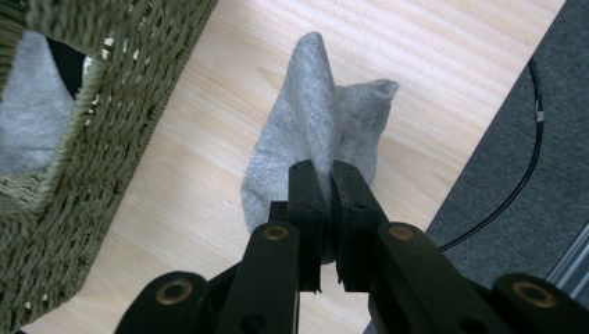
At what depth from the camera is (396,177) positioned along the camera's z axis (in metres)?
0.193

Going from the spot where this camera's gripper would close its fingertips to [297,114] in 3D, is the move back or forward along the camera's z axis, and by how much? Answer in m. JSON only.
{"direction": "forward", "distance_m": 0.032}

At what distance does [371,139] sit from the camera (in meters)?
0.164

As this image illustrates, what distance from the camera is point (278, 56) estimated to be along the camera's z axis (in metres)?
0.196

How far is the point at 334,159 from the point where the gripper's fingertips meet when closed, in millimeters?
12

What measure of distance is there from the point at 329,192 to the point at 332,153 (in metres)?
0.016

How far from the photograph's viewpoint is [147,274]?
8.56 inches

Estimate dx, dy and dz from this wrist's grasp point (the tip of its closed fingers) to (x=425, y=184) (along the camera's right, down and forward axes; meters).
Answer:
(0.075, 0.005, 0.079)

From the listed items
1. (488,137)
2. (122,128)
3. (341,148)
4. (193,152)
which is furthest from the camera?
(488,137)

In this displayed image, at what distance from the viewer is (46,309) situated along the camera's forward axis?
0.198 meters

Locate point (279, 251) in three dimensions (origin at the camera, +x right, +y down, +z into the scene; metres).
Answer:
(-0.003, 0.019, 0.067)

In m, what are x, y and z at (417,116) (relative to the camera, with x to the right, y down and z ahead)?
(0.078, -0.032, 0.189)

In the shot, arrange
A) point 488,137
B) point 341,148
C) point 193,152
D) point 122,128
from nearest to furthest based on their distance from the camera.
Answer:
point 341,148 → point 122,128 → point 193,152 → point 488,137

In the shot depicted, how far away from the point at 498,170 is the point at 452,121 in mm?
817

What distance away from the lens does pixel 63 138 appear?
139mm

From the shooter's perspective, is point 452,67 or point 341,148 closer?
point 341,148

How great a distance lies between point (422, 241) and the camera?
0.070 meters

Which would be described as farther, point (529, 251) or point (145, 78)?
point (529, 251)

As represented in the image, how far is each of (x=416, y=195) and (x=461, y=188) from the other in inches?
30.97

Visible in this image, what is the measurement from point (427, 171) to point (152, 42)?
0.583 ft

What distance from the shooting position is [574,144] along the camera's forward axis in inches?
32.36

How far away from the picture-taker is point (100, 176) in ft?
0.585

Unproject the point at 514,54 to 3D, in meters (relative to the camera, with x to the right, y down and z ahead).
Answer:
(0.134, -0.068, 0.182)

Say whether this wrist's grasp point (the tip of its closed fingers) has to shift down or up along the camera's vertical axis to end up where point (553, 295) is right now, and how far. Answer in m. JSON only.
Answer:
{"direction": "down", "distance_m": 0.017}

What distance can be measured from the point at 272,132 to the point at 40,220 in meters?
0.124

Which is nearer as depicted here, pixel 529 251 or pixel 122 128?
pixel 122 128
